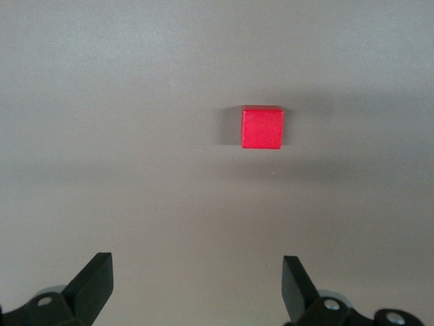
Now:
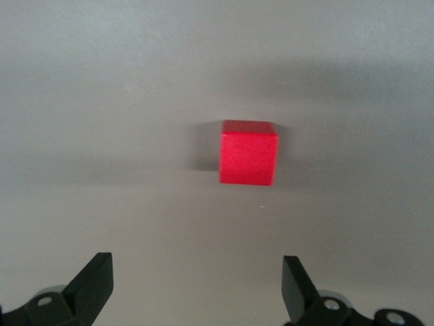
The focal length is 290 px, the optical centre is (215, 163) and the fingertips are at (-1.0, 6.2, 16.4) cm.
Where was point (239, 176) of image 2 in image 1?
[255, 141]
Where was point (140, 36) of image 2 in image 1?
[181, 45]
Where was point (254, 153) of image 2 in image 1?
[266, 123]
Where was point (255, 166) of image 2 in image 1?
[267, 133]
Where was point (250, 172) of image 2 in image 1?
[264, 138]
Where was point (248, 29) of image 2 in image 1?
[259, 39]
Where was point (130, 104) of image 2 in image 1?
[174, 95]
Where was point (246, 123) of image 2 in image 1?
[259, 106]
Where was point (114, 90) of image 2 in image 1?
[162, 85]
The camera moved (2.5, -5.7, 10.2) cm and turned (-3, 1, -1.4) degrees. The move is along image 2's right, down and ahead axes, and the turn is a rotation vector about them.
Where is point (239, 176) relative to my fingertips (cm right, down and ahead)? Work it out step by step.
Same point in image 1: (255, 141)
Lens distortion: small
Corrected for the turn = (255, 141) rotated by (3, -1, 1.4) degrees = (251, 127)
Shift in y = 127 - 176 = -49 px
Pixels from centre = 127 - 163 = -36 px
Depth = (focal length * move down - pixels from centre * move ahead) / shift = (290 * (-5.7) - (-36) * 10.2) / (-49) = (-1653 - (-367.2)) / (-49) = -1285.8 / (-49) = 26.2 cm
Right of the camera = (x - centre x) * depth / focal length = (239 - 215) * 26.2 / 290 = 2.2 cm
Down from the camera = (y - centre y) * depth / focal length = (176 - 163) * 26.2 / 290 = 1.2 cm
From the fingertips = (right, down, depth) - fingertips = (2.2, 1.2, 26.2) - (-1.0, 6.2, 16.4) = (3.2, -5.0, 9.8) cm
Would closing now pinch that exact spot? no
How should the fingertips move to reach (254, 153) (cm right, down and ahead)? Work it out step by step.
Same point in image 1: (266, 123)
Lens distortion: small
Corrected for the turn = (266, 123) rotated by (3, -1, 1.4) degrees = (262, 109)
Shift in y = 109 - 153 = -44 px
Pixels from centre = 109 - 163 = -54 px
Depth = (focal length * move down - pixels from centre * move ahead) / shift = (290 * (-5.7) - (-54) * 10.2) / (-44) = (-1653 - (-550.8)) / (-44) = -1102.2 / (-44) = 25.1 cm
Right of the camera = (x - centre x) * depth / focal length = (254 - 215) * 25.1 / 290 = 3.4 cm
Down from the camera = (y - centre y) * depth / focal length = (153 - 163) * 25.1 / 290 = -0.9 cm
From the fingertips = (right, down, depth) - fingertips = (3.4, -0.9, 25.1) - (-1.0, 6.2, 16.4) = (4.4, -7.1, 8.7) cm
Would closing now pinch that exact spot? no
